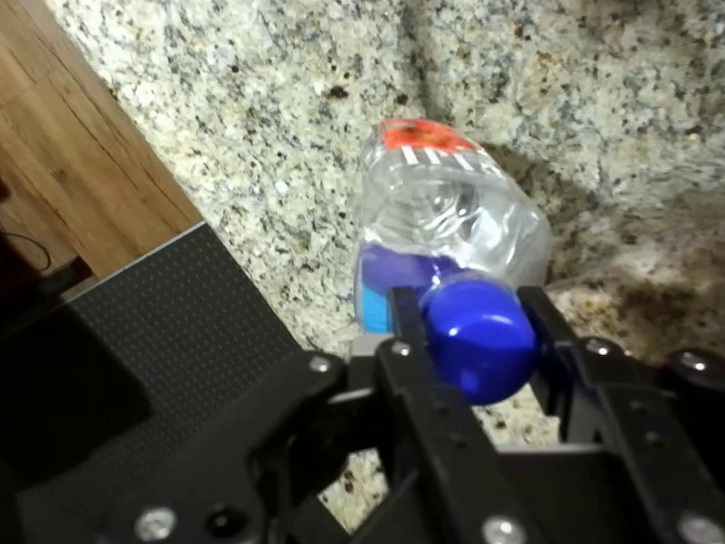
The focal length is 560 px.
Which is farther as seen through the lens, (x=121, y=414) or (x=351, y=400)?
(x=121, y=414)

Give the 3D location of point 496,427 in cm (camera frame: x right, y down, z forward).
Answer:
(8.1, 9.4, 33.7)

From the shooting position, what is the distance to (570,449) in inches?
3.82

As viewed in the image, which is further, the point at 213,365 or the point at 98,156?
the point at 213,365

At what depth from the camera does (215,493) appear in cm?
8.4

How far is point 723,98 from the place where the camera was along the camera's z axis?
358mm

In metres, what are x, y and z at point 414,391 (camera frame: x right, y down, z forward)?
(0.010, 0.022, 0.103)

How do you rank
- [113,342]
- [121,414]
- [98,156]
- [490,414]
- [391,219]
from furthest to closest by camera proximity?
[121,414]
[113,342]
[98,156]
[490,414]
[391,219]

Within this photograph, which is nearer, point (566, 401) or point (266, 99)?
point (566, 401)

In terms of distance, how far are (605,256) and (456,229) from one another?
0.617 feet

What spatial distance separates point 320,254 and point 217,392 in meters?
1.220

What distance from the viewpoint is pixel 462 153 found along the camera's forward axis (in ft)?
0.688

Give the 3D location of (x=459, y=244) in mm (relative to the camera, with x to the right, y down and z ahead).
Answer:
(30, -8, 172)

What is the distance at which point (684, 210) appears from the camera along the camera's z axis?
1.051 feet

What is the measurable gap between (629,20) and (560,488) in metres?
0.341

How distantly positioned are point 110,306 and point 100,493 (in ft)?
2.194

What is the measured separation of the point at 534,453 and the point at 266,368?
1442 millimetres

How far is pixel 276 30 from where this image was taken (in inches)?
13.75

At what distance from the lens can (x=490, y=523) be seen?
70mm

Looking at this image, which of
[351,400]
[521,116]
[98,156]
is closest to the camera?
[351,400]

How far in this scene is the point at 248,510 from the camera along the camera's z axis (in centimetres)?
8.3

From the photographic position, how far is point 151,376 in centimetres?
151.7

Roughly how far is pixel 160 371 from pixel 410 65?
1.350 m
